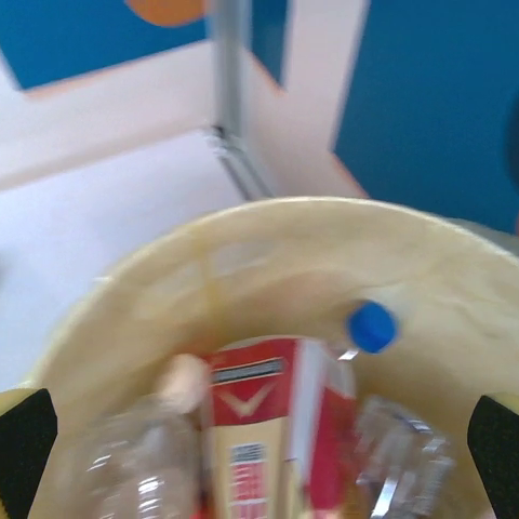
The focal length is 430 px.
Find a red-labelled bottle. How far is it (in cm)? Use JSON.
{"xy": [264, 433], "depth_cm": 18.1}
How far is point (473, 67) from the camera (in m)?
0.27
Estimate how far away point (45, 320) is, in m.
0.49
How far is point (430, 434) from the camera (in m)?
0.23
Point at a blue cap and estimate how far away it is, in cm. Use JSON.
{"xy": [371, 325], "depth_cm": 26.8}
